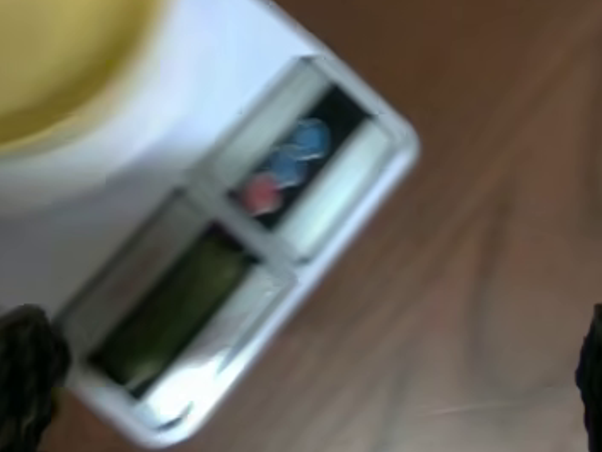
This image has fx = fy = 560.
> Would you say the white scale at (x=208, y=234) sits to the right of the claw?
no
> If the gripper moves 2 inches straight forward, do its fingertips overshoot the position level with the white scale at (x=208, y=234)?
no
